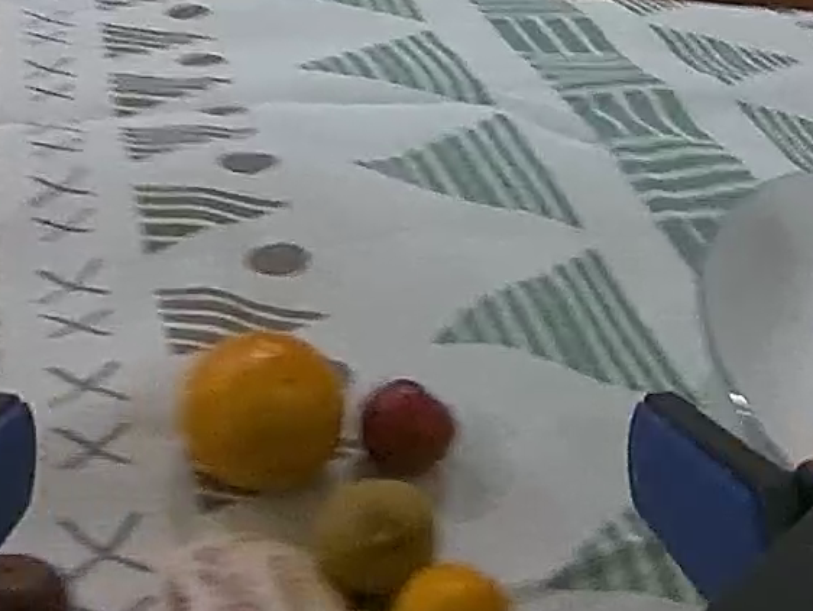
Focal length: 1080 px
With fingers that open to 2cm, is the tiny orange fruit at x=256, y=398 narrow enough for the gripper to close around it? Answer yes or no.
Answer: No
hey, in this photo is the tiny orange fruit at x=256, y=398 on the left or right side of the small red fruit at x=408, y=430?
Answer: Left
